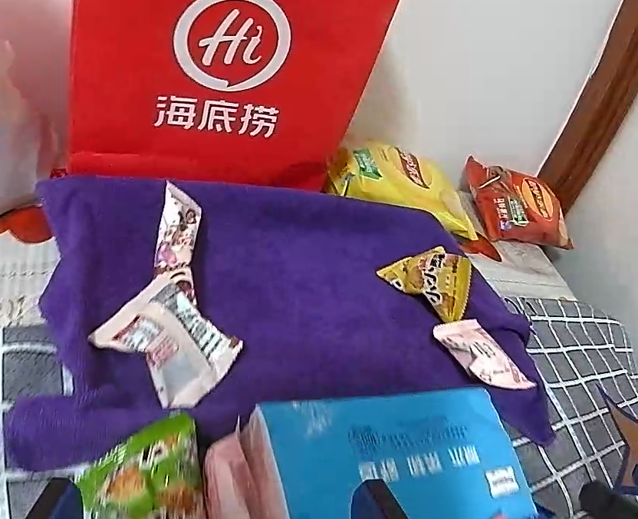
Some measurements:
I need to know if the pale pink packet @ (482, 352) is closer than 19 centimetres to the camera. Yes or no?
no
